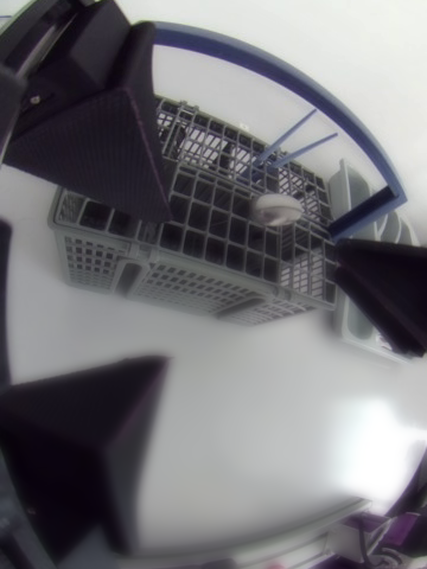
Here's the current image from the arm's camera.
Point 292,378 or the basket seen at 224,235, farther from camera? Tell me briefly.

Point 292,378 is further.

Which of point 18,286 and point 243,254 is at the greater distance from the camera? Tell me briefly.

Point 18,286 is more distant.

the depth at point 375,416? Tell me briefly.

Looks like 37.4 centimeters.

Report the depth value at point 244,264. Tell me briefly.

It's about 17.3 centimeters away.

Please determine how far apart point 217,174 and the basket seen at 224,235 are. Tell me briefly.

Estimated: 4.6 centimeters.

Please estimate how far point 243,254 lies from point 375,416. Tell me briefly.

Around 41.9 centimeters.

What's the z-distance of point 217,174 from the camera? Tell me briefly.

Maybe 18.1 centimeters.

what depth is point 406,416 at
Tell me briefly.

42.9 centimeters.

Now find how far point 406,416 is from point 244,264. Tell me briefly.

They're about 56.5 centimeters apart.

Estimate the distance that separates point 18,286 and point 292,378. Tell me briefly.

Around 32.5 centimeters.

